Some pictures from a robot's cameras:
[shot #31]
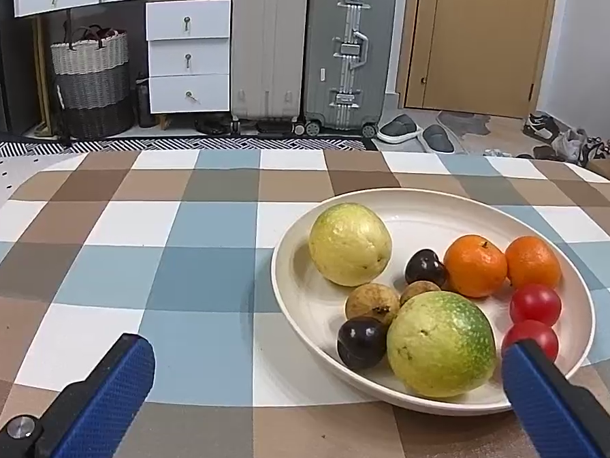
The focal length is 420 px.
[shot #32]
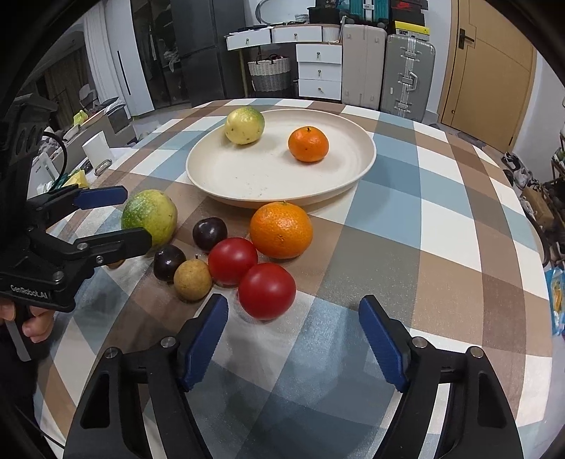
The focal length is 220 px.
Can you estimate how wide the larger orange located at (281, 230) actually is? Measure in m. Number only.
0.039
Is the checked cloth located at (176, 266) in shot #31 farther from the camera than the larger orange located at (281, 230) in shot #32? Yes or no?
yes
